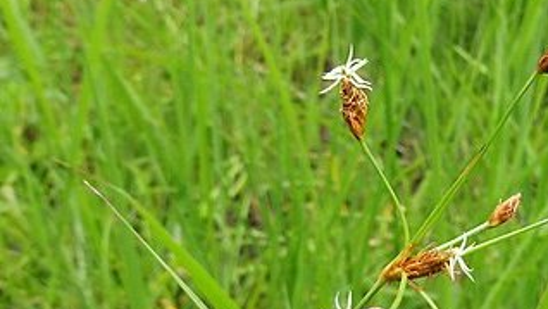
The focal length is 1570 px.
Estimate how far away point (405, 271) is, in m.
0.240
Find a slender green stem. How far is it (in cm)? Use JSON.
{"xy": [471, 163], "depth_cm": 24.9}
